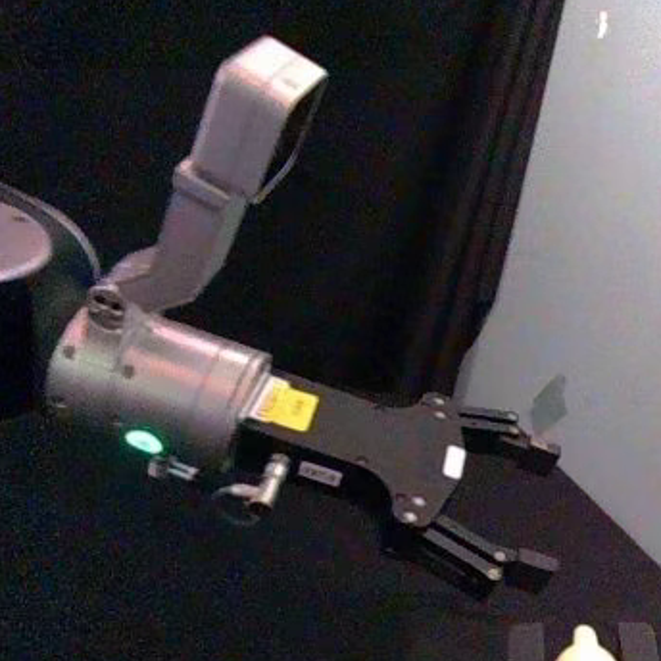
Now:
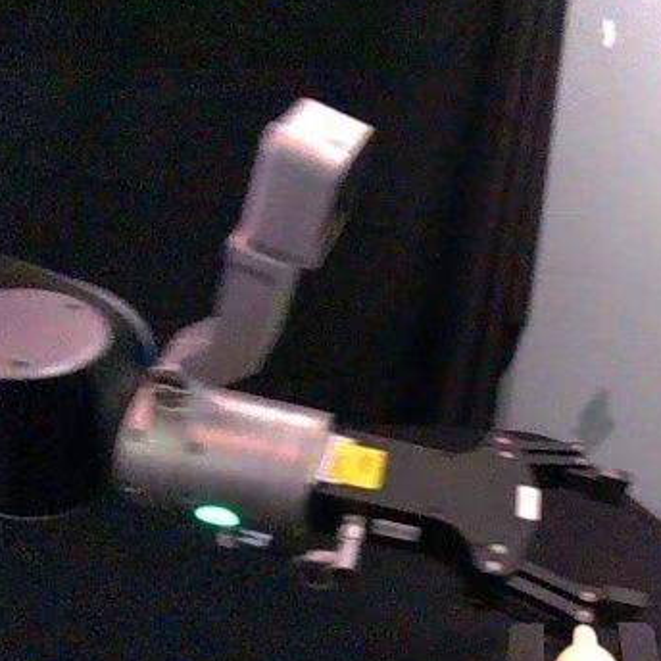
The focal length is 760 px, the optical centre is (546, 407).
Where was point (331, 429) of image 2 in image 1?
[266, 369]
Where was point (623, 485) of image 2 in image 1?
[554, 458]
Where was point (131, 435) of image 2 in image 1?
[65, 351]
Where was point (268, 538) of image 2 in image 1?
[194, 472]
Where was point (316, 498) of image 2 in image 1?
[244, 434]
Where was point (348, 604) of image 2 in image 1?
[276, 552]
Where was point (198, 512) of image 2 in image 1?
[127, 435]
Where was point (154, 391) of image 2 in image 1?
[91, 309]
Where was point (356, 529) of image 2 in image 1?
[280, 468]
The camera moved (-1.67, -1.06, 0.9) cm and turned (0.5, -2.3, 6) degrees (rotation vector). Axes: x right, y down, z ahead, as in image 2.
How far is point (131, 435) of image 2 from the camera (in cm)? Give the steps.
Same point in image 1: (65, 351)
Lens distortion: small
Corrected for the turn = (65, 351) rotated by (-0.5, 2.3, -6) degrees = (104, 407)
Shift in y = 407 - 435 = -28 px
Pixels from centre = 407 - 407 = 0 px
Depth = (focal length * move down - pixels from centre * move ahead) / shift = (760 * (-1.06) - 0 * 0.9) / (-28) = (-805.6 - 0) / (-28) = -805.6 / (-28) = 28.8 cm
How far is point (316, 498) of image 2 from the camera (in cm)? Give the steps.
Same point in image 1: (244, 434)
Lens distortion: small
Corrected for the turn = (244, 434) rotated by (-0.5, 2.3, -6) degrees = (283, 470)
Shift in x = 283 - 316 = -33 px
Pixels from centre = 283 - 546 = -263 px
Depth = (focal length * move right - pixels from centre * move ahead) / shift = (760 * (-1.67) - (-263) * 0.9) / (-33) = (-1269.2 - (-236.7)) / (-33) = -1032.5 / (-33) = 31.3 cm
